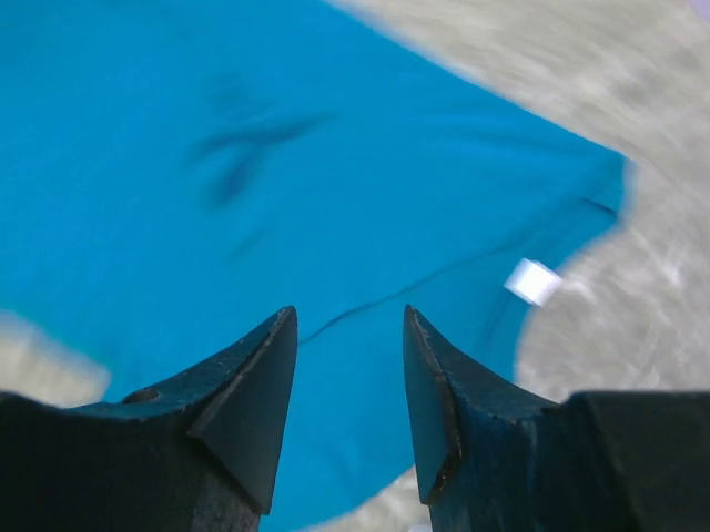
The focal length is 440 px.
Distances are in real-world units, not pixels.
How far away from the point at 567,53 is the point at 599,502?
0.358 m

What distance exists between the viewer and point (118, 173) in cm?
32.3

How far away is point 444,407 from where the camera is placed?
0.072m

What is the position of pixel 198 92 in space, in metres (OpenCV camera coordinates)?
(-0.121, -0.126, 0.318)

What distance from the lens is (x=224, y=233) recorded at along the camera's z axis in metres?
0.324

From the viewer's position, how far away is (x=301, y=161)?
1.044ft

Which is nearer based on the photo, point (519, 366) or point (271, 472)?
point (271, 472)

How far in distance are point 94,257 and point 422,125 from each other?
0.864ft

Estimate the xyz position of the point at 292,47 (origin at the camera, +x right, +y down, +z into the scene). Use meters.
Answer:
(-0.051, -0.157, 0.314)

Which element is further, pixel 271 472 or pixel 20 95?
pixel 20 95

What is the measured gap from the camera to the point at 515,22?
316 millimetres

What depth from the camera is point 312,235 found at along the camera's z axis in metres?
0.322

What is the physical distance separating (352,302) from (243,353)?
22.3 centimetres

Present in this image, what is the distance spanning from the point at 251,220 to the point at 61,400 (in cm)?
20.5

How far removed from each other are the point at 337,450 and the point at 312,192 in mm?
196

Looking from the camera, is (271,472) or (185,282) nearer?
(271,472)

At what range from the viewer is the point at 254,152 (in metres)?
0.319

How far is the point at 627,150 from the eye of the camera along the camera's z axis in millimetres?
320

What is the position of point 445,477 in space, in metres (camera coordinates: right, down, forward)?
(0.014, 0.037, 0.074)

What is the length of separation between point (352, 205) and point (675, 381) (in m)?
0.279

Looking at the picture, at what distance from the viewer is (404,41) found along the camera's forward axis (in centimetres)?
31.8
